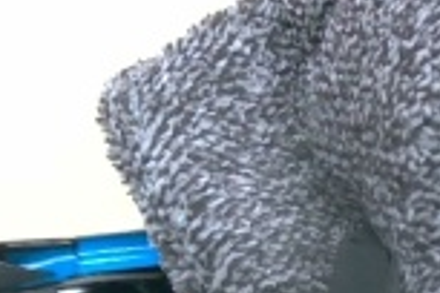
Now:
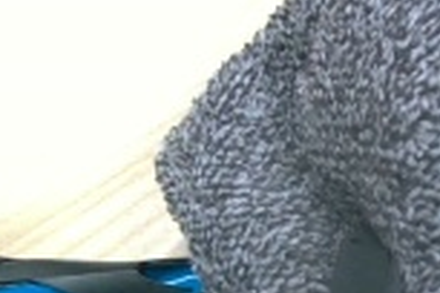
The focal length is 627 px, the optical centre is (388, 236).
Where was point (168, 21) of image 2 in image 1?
out of view
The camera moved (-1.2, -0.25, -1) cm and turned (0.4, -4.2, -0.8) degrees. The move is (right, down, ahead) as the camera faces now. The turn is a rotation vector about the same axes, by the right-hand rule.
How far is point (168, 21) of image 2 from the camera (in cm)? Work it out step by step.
Same point in image 1: out of view, so can't triangulate
Depth by eye ≈ 18.3 cm
